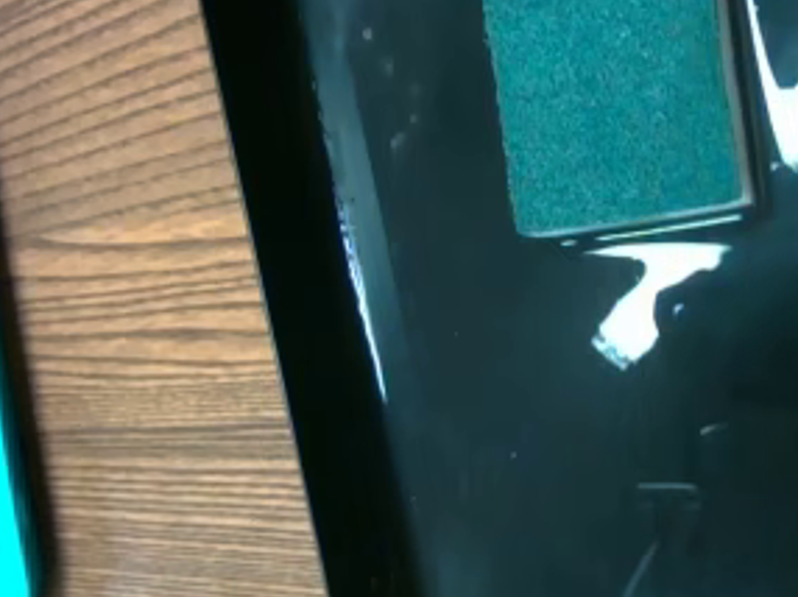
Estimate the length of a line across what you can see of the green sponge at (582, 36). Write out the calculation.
Physical size ≈ 5.5 cm
Edge pixels: (492, 50), (721, 16)
Size in pixels = √((721 − 492)² + (50 − 16)²) = 232 px
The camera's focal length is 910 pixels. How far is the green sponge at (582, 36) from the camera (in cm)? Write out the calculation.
Distance from the camera = focal length × physical size / size in pixels = 910 × 5.5 / 232 = 21.6 cm
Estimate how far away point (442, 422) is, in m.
0.278
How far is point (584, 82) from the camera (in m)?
0.216
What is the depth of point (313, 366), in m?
0.263
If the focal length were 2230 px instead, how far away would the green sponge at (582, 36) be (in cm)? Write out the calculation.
Distance from the camera = focal length × physical size / size in pixels = 2230 × 5.5 / 232 = 52.9 cm
